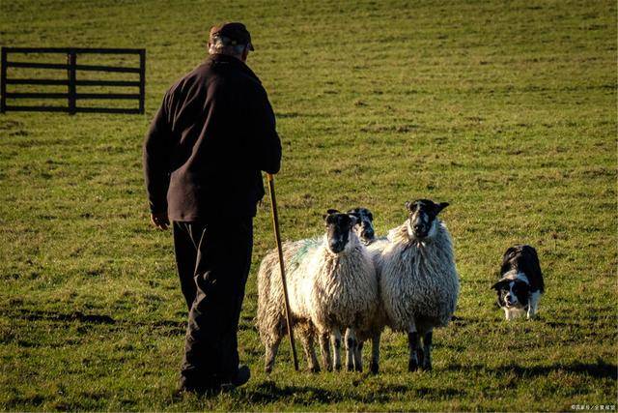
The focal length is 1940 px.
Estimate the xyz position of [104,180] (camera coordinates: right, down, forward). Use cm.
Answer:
(-464, -59, 4409)

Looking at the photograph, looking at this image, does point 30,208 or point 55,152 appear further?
point 55,152

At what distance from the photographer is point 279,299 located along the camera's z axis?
2041 cm

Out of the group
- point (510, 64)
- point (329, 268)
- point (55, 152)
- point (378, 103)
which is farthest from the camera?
point (510, 64)

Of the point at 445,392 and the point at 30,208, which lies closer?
the point at 445,392

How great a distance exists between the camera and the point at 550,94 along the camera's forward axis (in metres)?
60.6

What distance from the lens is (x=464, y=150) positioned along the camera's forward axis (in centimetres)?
4800

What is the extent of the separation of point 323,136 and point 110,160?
622cm

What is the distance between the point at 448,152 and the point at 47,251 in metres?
16.2

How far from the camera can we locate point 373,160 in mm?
46625

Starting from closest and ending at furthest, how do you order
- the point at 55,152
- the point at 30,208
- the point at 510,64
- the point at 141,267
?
the point at 141,267
the point at 30,208
the point at 55,152
the point at 510,64

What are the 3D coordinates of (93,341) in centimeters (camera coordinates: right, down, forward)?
(-248, 156, 2234)

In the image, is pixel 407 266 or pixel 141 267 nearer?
pixel 407 266

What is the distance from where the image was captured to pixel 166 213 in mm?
15023

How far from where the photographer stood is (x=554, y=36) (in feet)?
254

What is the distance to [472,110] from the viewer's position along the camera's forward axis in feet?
187

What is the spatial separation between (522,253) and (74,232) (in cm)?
1154

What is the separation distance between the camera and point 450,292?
19.6 meters

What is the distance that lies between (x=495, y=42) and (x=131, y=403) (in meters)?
63.5

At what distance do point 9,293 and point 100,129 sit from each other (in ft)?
86.0

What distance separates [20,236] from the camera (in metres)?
35.5

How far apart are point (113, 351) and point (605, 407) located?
334 inches

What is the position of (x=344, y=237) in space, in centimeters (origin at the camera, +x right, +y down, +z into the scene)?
(35, 31, 1934)
